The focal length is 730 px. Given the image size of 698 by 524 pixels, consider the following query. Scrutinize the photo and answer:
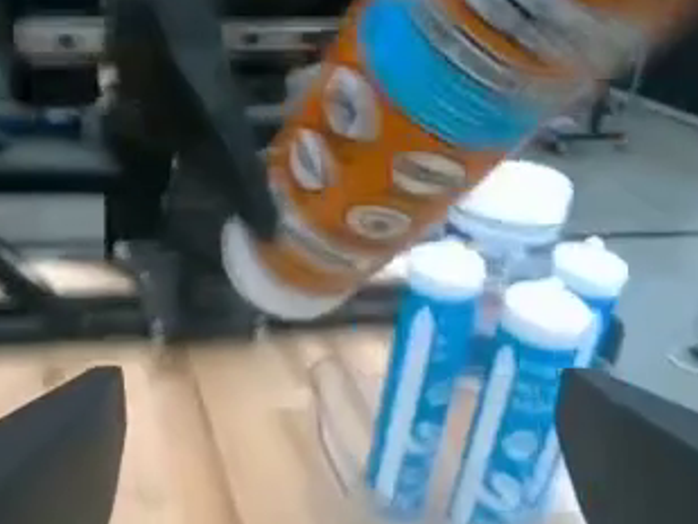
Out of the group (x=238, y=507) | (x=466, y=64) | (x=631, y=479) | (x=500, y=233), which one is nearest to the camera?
(x=631, y=479)

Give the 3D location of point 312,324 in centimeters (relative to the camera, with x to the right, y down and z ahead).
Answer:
(-4.2, 6.9, 81.3)

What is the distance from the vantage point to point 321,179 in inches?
7.50

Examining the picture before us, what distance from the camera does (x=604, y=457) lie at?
0.096 meters

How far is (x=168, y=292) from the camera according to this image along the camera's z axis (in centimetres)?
77.2

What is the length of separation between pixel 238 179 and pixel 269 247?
2.2cm

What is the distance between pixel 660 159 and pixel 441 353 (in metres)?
5.050

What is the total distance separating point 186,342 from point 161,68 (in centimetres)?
55.1

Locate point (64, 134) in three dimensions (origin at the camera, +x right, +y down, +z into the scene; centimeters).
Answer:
(-43.6, -19.5, 108.8)

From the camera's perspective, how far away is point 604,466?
9.7cm

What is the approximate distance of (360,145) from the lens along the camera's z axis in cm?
17.6

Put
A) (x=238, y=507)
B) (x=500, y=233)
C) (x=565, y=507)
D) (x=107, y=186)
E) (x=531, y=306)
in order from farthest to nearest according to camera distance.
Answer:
(x=107, y=186), (x=500, y=233), (x=565, y=507), (x=238, y=507), (x=531, y=306)

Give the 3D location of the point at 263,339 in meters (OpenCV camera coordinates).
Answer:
(-0.092, 0.082, 0.770)

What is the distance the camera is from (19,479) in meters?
0.068

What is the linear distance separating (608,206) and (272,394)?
12.043 ft

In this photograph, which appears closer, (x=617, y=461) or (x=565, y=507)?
(x=617, y=461)

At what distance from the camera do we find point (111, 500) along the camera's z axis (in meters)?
0.094

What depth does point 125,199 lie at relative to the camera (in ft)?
3.450

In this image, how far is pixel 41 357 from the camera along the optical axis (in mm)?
677

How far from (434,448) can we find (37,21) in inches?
15.42

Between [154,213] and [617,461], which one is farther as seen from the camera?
[154,213]

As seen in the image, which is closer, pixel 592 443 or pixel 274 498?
pixel 592 443

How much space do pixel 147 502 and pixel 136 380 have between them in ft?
0.524
